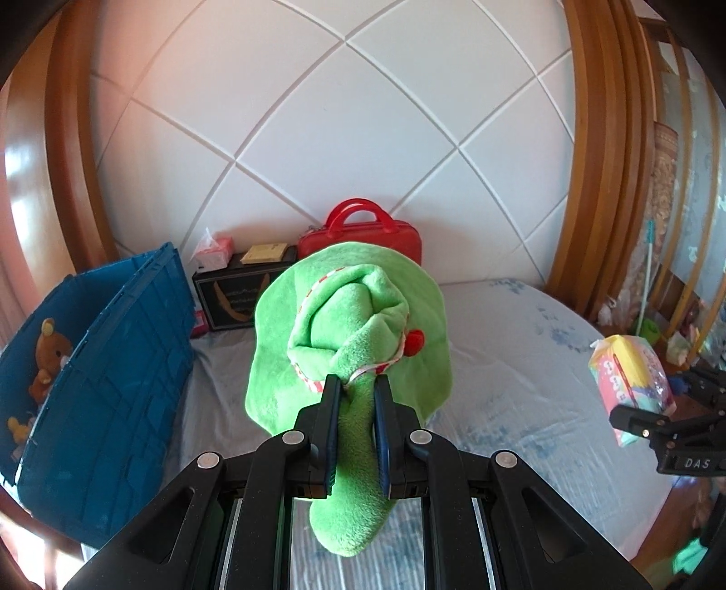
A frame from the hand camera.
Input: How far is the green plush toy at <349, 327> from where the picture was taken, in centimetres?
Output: I'd say 13.5 cm.
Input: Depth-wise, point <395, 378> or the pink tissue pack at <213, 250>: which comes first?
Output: Point <395, 378> is closest.
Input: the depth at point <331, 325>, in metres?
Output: 0.141 m.
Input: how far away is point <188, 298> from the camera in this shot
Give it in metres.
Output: Roughly 0.555 m from the viewpoint.
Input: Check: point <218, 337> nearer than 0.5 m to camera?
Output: no
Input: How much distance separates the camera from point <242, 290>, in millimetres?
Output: Estimated at 664 mm.
